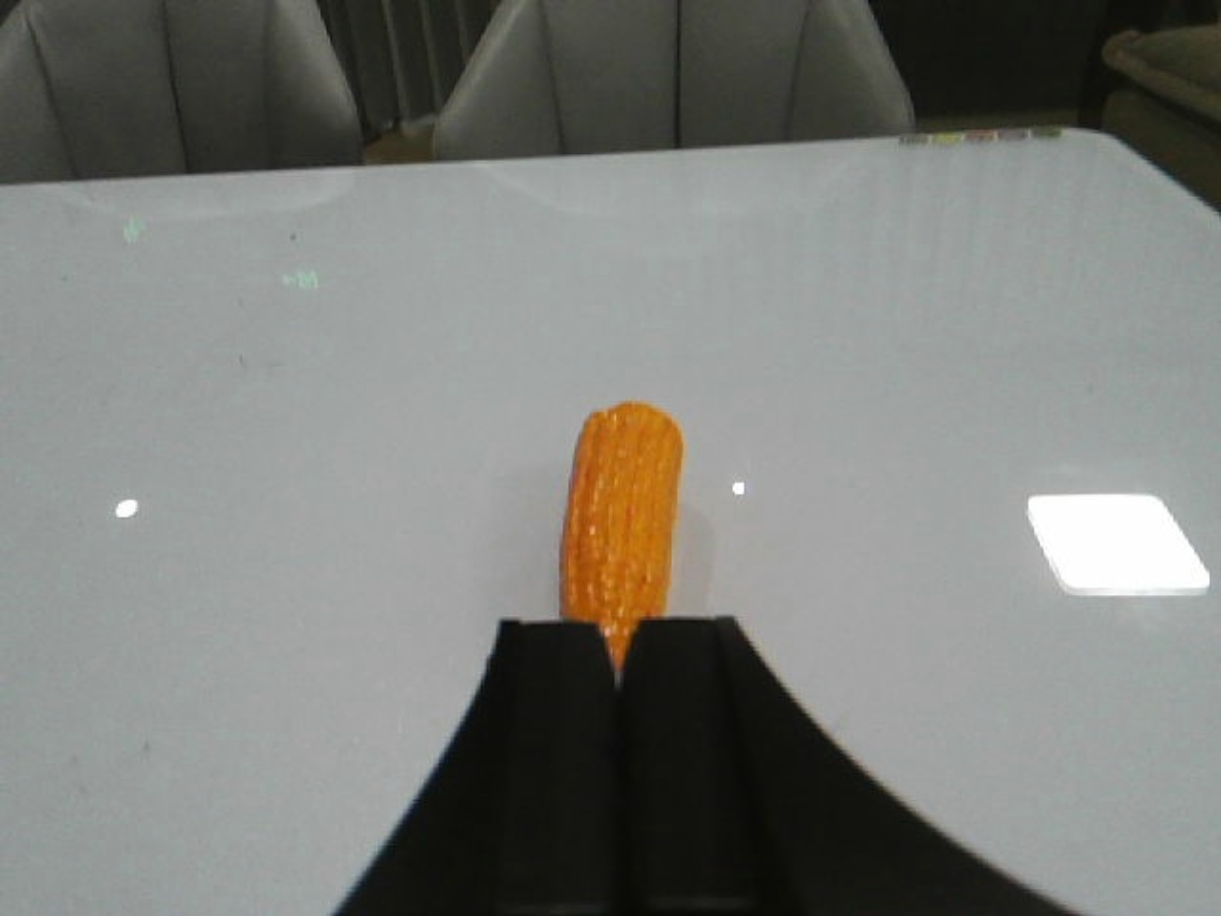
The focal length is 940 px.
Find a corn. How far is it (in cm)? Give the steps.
Position in the image: (630, 447)
Opposite edges: (565, 528), (669, 539)
Size in the image = sqrt((669 - 565)^2 + (539 - 528)^2) = 105 px
Physical size ≈ 3.9 cm
Distance from the camera = focal length * physical size / size in the image = 940 * 3.9 / 105 = 34.9 cm
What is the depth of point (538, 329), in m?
0.564
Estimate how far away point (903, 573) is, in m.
0.365
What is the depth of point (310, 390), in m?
0.515
